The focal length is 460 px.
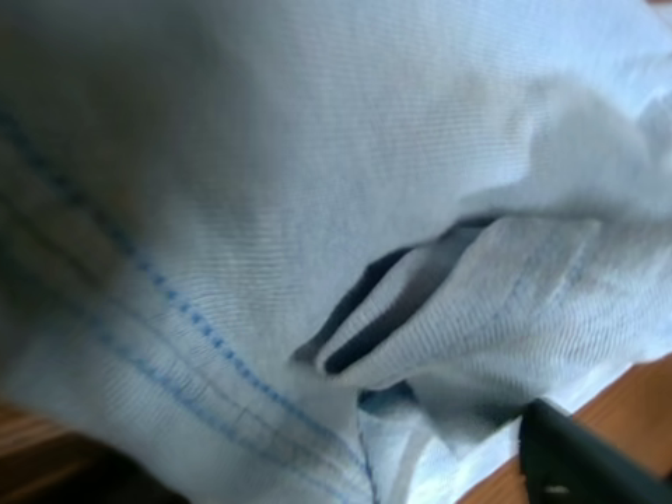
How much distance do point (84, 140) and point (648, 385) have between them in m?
0.28

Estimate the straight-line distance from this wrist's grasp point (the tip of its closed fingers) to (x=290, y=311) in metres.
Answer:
0.03

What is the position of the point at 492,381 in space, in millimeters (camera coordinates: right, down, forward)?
(36, 30, 101)

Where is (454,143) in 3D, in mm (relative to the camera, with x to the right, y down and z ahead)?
(23, -21, 87)

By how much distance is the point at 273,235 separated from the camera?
75mm

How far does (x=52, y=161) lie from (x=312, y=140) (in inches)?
1.44

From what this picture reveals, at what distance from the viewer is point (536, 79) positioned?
0.325 ft

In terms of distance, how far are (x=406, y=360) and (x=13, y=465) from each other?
2.77 inches

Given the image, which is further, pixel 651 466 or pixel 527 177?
pixel 651 466

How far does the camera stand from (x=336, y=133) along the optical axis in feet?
0.25

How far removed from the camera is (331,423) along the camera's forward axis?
9.8 centimetres

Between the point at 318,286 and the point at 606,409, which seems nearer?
the point at 318,286

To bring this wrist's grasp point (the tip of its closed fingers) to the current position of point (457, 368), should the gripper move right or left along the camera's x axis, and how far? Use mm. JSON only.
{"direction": "right", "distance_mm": 20}

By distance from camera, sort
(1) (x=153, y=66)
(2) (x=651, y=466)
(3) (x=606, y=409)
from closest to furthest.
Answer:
(1) (x=153, y=66) → (3) (x=606, y=409) → (2) (x=651, y=466)

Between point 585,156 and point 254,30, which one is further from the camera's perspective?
point 585,156

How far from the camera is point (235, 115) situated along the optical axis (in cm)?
6.8

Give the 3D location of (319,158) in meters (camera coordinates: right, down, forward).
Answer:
(-0.002, -0.015, 0.076)

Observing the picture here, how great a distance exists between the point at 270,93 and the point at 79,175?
0.03 meters

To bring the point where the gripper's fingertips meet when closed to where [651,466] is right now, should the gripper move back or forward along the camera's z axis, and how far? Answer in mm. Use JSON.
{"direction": "forward", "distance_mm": 192}

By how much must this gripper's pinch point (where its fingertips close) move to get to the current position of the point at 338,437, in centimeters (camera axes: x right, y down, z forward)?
(-0.6, 0.7, 0.6)

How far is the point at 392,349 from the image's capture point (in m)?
0.09

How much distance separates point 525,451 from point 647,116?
0.334ft

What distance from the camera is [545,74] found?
0.329ft

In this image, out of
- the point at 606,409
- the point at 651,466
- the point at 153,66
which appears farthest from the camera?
the point at 651,466

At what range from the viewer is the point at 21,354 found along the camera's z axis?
67 millimetres

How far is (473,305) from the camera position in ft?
0.29

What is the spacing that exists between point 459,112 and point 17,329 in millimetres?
81
